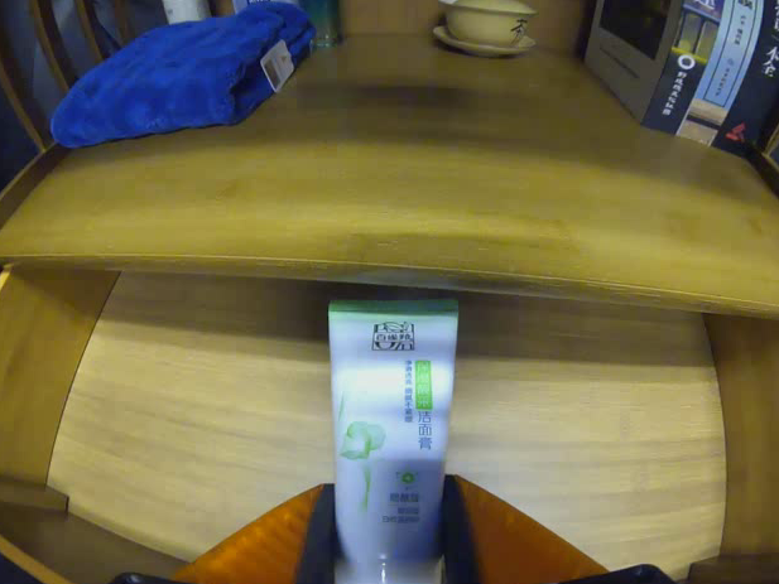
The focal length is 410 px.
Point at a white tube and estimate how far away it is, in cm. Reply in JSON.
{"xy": [392, 337], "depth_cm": 12.6}
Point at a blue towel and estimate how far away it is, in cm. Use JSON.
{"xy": [178, 81], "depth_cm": 17.5}
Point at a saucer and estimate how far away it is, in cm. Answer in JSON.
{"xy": [470, 47], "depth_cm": 26.9}
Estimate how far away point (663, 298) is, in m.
0.146
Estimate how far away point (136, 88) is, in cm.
17.8
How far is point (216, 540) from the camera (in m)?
0.211
